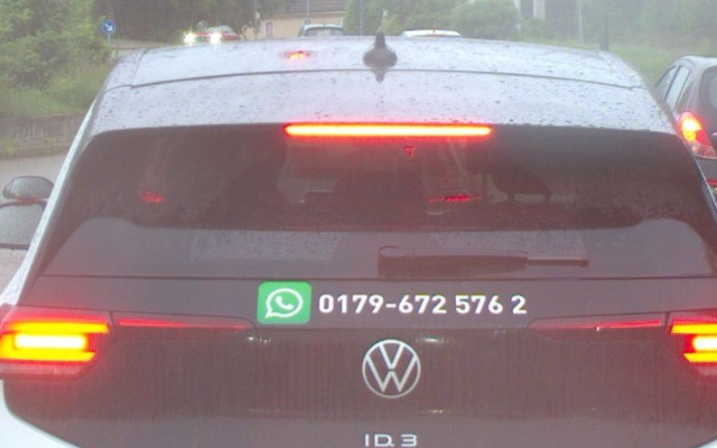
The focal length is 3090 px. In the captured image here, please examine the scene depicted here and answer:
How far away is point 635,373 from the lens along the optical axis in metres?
5.82

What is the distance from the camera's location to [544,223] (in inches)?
228

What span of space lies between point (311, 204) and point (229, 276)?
224mm

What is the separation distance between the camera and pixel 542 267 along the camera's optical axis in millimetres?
5779

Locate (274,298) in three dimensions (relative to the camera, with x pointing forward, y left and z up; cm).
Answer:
(577, 16, -14)

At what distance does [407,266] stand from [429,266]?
49 millimetres

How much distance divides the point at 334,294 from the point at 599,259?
1.68 ft

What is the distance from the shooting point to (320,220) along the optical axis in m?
5.85

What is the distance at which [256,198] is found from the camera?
5871mm

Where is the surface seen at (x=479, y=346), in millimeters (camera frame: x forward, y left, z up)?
(5772, -224, -226)

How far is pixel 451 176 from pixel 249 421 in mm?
587

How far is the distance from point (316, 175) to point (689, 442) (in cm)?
89

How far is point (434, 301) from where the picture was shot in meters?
5.83

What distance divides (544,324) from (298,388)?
48 centimetres

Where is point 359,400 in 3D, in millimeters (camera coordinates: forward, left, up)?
(5795, -3, -326)

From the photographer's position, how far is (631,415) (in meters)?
5.82

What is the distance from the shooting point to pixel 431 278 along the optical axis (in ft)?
19.1

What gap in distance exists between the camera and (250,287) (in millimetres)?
5787
